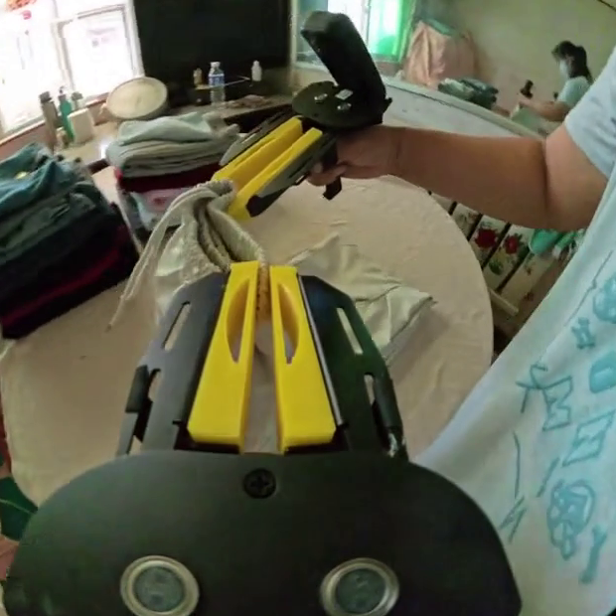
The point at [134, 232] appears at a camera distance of 21.6 inches.
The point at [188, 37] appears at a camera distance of 35.2 inches.
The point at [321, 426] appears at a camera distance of 2.7 inches.
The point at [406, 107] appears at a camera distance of 39.9 inches.
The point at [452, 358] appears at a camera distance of 18.7 inches.
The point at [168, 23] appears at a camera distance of 31.2 inches.
